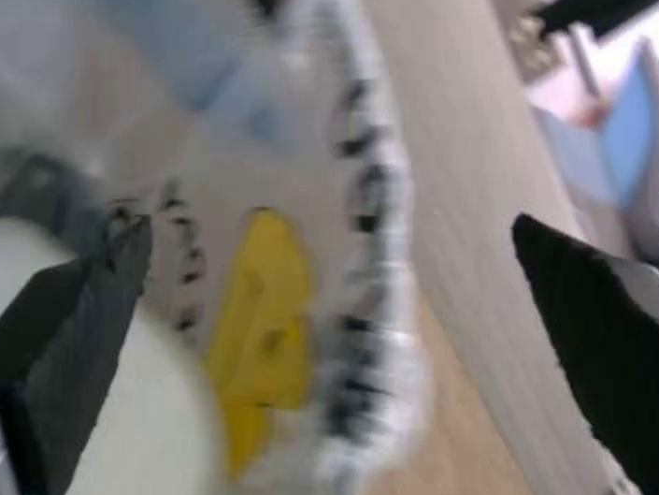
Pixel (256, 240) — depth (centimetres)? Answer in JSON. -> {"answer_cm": 20.1}
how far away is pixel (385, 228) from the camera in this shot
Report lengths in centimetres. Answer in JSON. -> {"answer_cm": 17.9}
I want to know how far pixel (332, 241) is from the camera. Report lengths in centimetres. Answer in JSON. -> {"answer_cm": 18.8}
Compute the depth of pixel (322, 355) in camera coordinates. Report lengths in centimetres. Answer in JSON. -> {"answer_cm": 18.5}
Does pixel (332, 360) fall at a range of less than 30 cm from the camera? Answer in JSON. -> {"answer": true}
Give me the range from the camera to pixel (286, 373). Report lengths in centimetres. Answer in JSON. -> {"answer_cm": 19.3}
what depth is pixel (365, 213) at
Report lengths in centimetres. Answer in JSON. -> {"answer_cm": 18.1}
